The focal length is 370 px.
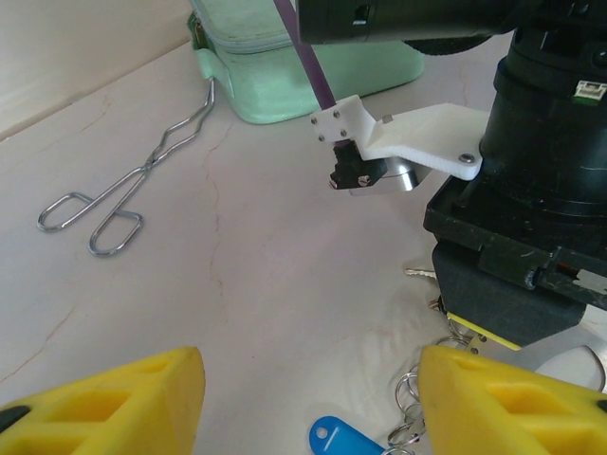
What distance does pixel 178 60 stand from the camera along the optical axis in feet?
1.671

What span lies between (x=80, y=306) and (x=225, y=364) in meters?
0.123

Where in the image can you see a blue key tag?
(342, 441)

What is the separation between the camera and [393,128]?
0.568ft

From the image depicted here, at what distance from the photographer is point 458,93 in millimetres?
394

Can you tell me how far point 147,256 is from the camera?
29.3 cm

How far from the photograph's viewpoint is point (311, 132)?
0.375 m

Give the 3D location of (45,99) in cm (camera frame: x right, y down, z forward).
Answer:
(-33.0, -16.4, 47.2)

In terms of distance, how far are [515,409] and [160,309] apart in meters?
0.236

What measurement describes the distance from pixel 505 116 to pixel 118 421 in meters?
0.138

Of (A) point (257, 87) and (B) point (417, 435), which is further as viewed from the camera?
(A) point (257, 87)

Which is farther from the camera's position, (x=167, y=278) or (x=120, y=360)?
(x=167, y=278)

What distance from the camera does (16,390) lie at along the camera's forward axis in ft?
0.763

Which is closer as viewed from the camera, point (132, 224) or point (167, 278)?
point (167, 278)

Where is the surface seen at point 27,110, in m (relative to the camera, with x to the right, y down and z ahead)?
(-0.347, -0.146, 0.462)

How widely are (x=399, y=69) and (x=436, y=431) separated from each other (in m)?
0.383

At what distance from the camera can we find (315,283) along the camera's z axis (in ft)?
0.859

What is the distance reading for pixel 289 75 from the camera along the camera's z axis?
0.353 meters
